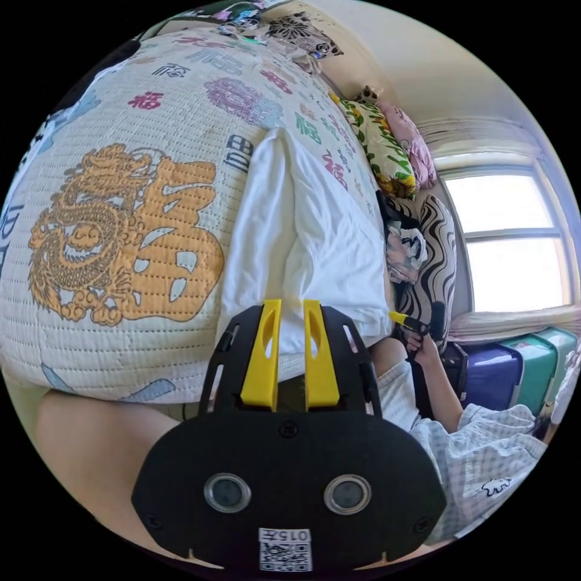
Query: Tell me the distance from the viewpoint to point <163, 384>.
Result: 4.0 inches
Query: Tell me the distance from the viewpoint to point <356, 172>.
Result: 20.0 inches
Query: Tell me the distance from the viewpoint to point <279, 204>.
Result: 7.9 inches
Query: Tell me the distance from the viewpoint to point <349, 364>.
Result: 2.9 inches
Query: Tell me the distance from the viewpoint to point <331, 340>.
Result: 3.4 inches
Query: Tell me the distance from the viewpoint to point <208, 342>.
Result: 5.3 inches
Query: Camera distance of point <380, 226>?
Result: 26.3 inches
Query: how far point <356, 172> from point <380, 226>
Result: 10.5 inches
